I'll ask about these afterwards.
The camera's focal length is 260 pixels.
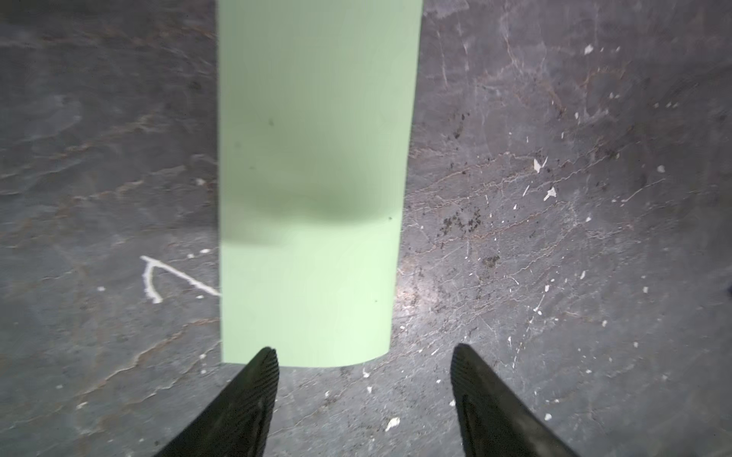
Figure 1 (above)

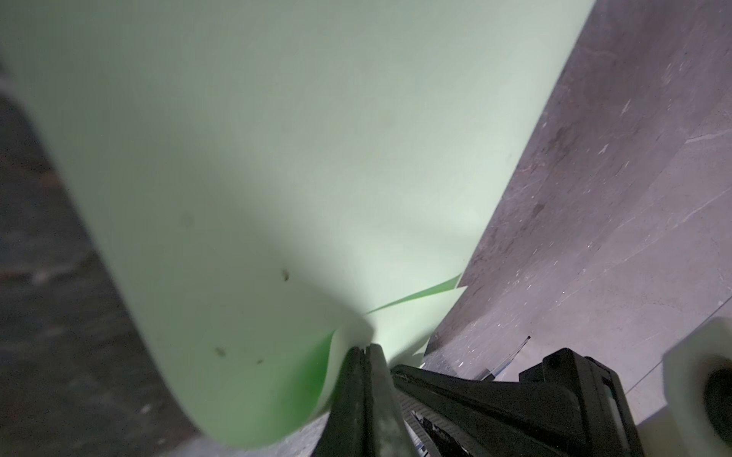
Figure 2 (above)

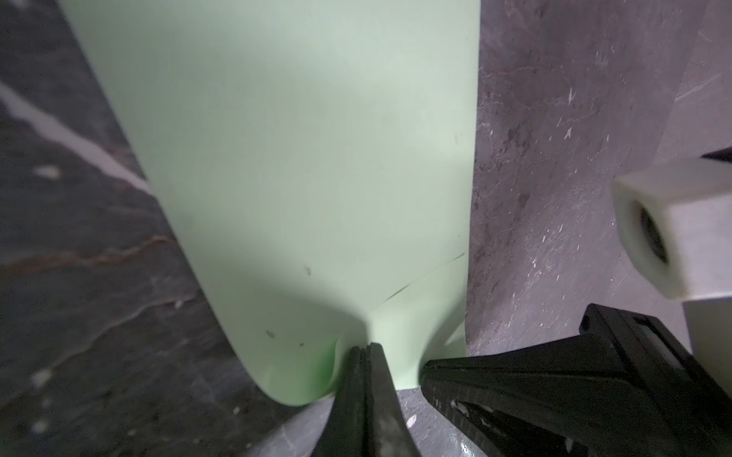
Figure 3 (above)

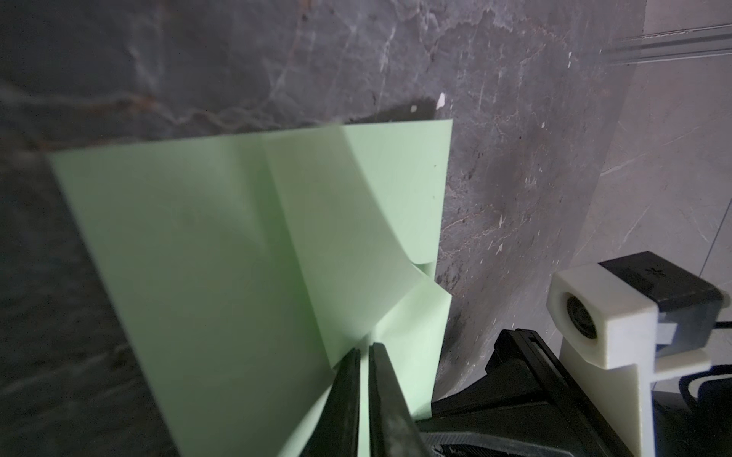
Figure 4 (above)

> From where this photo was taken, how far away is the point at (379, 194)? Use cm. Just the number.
8.3
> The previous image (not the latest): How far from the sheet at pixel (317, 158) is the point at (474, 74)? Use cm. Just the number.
7.2
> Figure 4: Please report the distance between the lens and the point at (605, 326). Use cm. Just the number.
9.8
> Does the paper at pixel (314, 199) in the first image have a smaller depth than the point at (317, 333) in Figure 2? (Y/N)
N
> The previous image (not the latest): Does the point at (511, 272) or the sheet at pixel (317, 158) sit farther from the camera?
point at (511, 272)
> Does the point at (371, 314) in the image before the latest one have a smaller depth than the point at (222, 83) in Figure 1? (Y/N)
Y
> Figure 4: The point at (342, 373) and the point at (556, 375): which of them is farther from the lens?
point at (556, 375)
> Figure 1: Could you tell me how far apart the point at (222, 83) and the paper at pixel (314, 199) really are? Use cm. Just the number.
6.7
